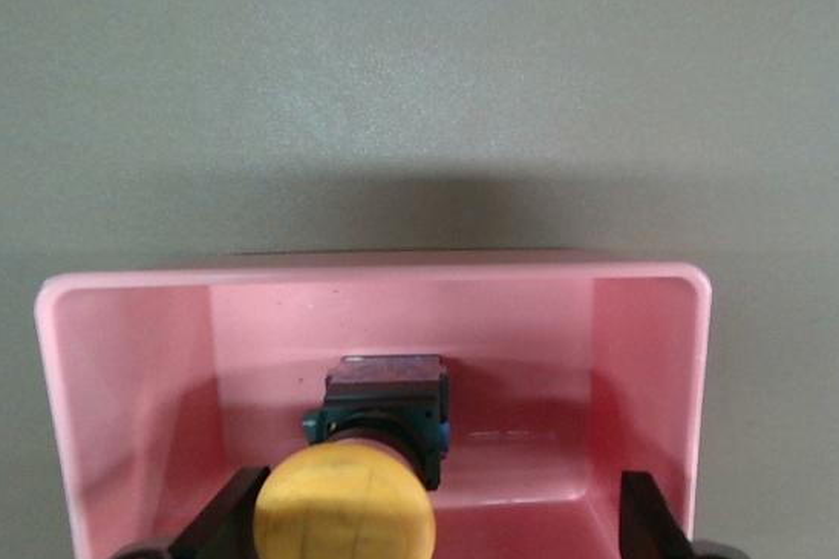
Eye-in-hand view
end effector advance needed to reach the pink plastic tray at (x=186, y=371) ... 1.2 centimetres
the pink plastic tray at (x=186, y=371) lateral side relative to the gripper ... left
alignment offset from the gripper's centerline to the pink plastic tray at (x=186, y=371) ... left 7.8 centimetres, up 2.9 centimetres
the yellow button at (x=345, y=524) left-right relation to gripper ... left
